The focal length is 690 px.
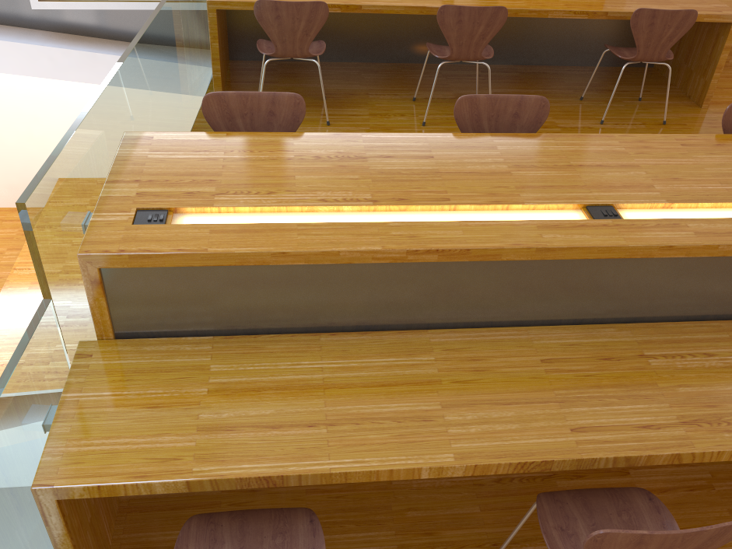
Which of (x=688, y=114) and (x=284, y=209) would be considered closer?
(x=284, y=209)

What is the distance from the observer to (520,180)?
7.72ft

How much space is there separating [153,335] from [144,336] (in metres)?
0.03

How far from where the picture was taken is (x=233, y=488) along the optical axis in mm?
1737

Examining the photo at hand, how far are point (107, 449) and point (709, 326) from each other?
6.19 feet

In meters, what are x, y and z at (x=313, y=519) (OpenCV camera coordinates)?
(-0.14, 0.66, 1.87)

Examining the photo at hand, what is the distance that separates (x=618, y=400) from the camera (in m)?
1.99

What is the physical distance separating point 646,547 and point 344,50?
3.93 metres

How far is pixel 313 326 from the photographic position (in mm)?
2150

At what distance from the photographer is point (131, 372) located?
1975 millimetres

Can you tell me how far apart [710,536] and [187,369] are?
141 cm

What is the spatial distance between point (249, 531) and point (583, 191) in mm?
1498

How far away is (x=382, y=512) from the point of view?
234 cm

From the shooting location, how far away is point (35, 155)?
894 cm

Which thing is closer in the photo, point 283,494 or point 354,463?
point 354,463

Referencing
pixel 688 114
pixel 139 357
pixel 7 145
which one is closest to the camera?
pixel 139 357

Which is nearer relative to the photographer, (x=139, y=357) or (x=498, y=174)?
(x=139, y=357)

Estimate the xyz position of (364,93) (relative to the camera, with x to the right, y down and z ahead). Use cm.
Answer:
(-1, -115, 439)

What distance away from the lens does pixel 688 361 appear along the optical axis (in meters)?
2.14

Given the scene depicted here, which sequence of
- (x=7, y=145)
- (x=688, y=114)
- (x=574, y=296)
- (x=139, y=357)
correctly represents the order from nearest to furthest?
(x=139, y=357) < (x=574, y=296) < (x=688, y=114) < (x=7, y=145)

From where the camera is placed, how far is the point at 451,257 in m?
2.03

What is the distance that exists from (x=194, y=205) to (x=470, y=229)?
2.78ft

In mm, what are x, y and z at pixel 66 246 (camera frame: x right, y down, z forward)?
(-893, -85, 2061)
